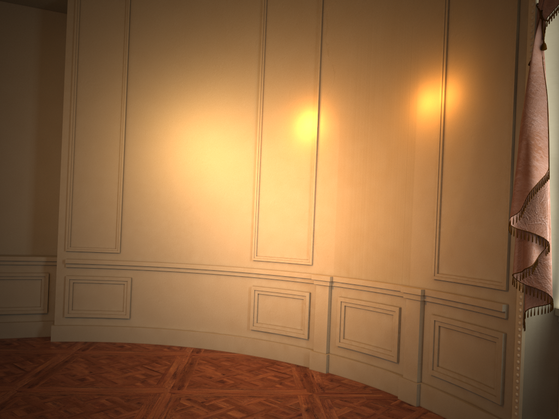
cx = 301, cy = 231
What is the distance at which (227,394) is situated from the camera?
3742 millimetres

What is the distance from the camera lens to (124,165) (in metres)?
5.28

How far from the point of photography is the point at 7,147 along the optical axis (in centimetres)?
546

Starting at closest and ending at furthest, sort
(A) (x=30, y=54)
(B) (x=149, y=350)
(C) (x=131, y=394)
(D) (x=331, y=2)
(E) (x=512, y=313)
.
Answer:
(E) (x=512, y=313) < (C) (x=131, y=394) < (D) (x=331, y=2) < (B) (x=149, y=350) < (A) (x=30, y=54)

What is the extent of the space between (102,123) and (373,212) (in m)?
3.16

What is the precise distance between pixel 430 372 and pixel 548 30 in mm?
2415

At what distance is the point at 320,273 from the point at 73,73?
342 cm

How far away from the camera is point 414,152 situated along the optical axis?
3.85 meters

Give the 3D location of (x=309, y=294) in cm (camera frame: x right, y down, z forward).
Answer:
(8, 60, 461)

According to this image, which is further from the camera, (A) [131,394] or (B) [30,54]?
(B) [30,54]

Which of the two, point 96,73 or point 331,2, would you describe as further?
point 96,73

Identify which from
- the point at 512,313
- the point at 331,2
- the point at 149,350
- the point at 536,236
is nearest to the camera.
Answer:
the point at 536,236

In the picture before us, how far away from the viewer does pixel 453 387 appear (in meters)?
3.42

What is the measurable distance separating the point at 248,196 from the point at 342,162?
1119mm

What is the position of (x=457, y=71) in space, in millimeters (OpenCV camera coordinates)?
(1127, -1158, 3500)

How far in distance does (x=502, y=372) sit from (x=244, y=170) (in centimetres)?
313

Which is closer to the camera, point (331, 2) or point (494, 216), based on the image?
point (494, 216)

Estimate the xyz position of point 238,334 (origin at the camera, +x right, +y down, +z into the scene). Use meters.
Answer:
(-0.66, 1.07, 5.04)

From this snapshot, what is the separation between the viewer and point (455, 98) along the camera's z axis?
352 cm

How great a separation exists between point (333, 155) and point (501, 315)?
215 centimetres

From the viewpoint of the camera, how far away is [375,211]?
4155 mm

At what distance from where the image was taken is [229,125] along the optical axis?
511cm

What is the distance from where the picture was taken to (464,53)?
136 inches
